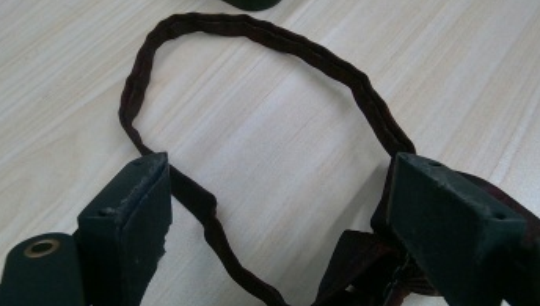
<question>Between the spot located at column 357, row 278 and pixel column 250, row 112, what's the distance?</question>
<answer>about 9.5cm</answer>
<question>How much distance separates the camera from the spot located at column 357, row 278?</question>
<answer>about 10.2cm</answer>
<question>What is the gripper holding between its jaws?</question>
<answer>Nothing; the jaws are open.</answer>
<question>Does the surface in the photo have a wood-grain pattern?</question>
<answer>Yes, the pale surface has a wood-grain pattern.</answer>
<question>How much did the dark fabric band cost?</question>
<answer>Can't tell from the photo.</answer>
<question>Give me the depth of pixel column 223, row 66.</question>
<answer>about 18.2cm</answer>
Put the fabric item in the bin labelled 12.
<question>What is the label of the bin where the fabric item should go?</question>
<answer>Bin 12.</answer>
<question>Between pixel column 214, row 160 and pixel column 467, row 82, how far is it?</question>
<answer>about 13.1cm</answer>
